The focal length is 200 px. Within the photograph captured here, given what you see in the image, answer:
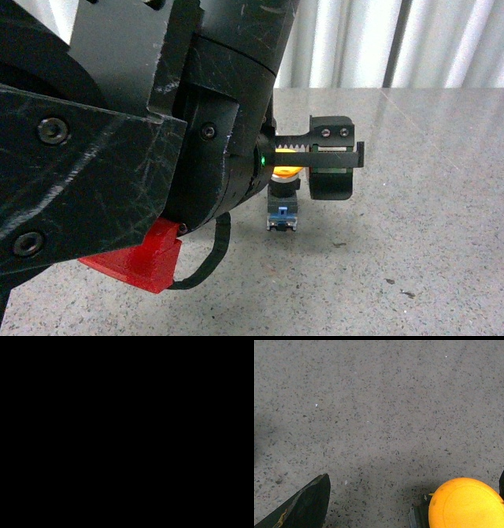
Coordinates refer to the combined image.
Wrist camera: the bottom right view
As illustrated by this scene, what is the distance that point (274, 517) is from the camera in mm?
71

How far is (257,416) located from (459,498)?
18.4 cm

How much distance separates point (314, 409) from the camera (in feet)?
0.654

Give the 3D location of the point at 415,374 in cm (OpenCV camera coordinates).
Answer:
(4.4, -7.1, 24.0)

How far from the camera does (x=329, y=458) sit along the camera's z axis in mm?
172

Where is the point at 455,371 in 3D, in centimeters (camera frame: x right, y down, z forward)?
(9.8, -8.0, 25.0)

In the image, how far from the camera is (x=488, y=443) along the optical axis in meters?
0.192

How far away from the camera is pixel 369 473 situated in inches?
6.61

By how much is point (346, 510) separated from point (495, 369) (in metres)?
0.253

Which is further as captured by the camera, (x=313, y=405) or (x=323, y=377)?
(x=323, y=377)

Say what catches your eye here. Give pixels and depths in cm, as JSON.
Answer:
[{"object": "round yellow cap", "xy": [471, 516], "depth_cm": 8.0}]

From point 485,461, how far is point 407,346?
181mm

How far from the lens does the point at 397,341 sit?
0.276 meters

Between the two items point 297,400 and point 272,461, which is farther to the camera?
point 297,400

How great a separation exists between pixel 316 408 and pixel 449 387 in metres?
0.150

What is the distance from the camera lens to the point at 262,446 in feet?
0.569

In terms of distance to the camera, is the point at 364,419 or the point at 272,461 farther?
the point at 364,419

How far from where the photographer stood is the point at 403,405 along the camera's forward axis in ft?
0.694
